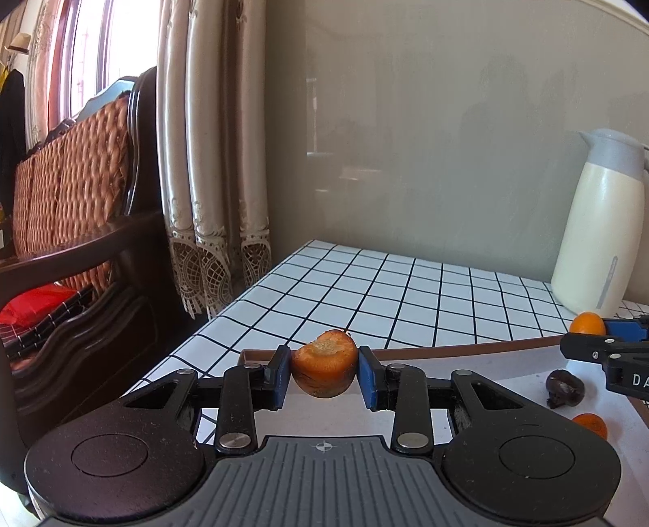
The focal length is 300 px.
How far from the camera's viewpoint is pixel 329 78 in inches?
17.97

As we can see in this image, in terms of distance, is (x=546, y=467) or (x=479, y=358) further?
(x=479, y=358)

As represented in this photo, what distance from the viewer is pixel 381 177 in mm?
501

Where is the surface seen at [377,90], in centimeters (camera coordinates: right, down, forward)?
(9.0, -32.4, 43.8)

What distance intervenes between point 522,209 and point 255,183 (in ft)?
1.539

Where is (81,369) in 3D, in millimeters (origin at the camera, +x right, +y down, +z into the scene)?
(-467, 171, 425)

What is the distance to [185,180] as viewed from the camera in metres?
0.468

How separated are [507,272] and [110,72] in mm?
1523

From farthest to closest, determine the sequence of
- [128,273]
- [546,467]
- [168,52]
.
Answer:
1. [128,273]
2. [168,52]
3. [546,467]

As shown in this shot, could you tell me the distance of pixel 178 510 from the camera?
3.7cm

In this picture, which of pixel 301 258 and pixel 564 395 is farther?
pixel 301 258

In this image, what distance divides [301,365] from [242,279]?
470 mm

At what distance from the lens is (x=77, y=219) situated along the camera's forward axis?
0.600m

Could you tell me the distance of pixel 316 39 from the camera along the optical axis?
1.407 feet

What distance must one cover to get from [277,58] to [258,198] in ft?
0.952

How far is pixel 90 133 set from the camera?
21.59 inches

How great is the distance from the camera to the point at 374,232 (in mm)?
546

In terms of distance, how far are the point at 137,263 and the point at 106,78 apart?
0.989 m

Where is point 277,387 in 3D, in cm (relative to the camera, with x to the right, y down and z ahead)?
(-1.7, 3.8, 10.3)

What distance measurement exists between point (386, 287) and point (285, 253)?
28.3cm

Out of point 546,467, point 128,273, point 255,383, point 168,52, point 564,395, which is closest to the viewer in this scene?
point 546,467

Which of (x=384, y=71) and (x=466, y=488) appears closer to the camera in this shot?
(x=466, y=488)

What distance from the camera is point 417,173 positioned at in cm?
47.4
